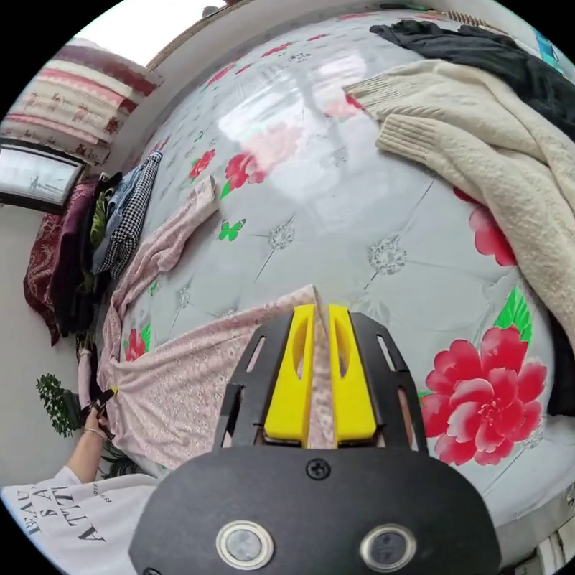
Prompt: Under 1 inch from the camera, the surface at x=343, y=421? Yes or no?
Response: No.

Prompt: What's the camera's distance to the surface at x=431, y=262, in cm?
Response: 12.6 centimeters.

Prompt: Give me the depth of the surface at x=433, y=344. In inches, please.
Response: 4.5 inches.

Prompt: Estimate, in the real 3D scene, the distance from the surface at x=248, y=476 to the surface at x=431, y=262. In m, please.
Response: 0.163 meters.

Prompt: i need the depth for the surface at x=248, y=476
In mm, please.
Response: 38 millimeters.

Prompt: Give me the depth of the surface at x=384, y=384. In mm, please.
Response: 63 millimeters.

